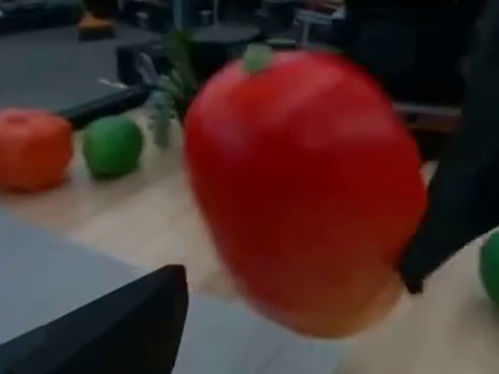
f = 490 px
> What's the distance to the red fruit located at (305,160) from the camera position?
10.6 cm
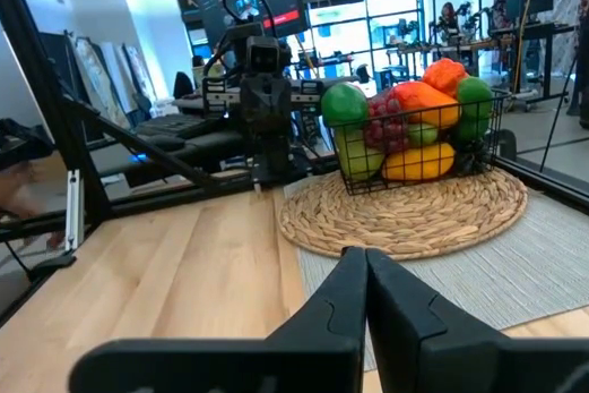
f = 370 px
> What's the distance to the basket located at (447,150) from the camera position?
57.6 cm
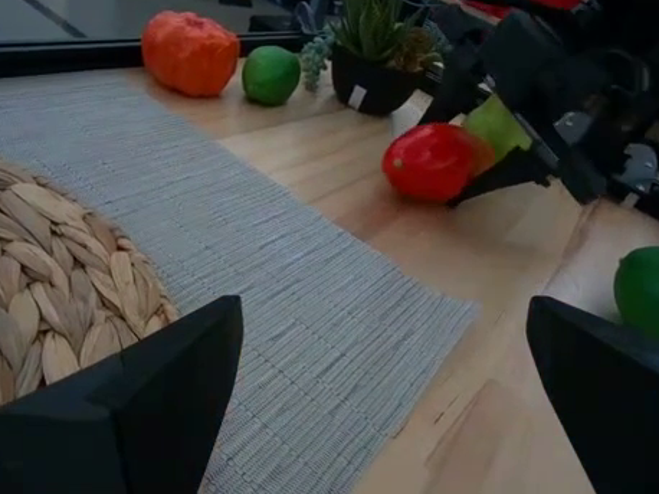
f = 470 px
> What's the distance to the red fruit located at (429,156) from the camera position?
34.6 cm
